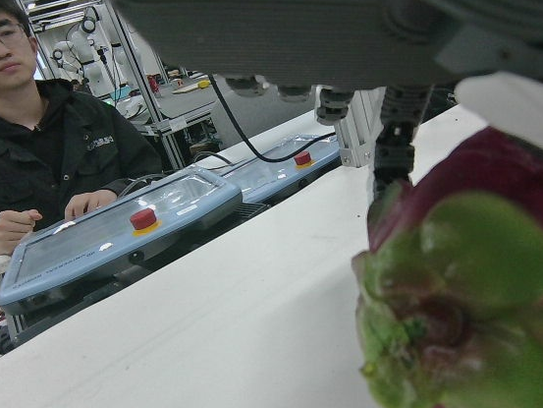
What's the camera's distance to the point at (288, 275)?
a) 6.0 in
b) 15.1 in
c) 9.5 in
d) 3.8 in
b)
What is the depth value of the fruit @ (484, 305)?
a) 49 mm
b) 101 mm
b)
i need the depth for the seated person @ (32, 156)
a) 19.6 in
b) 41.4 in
b)
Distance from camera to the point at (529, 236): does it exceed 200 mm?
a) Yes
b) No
b)
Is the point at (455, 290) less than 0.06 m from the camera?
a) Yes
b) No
b)
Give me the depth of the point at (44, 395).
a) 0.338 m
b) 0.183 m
a)
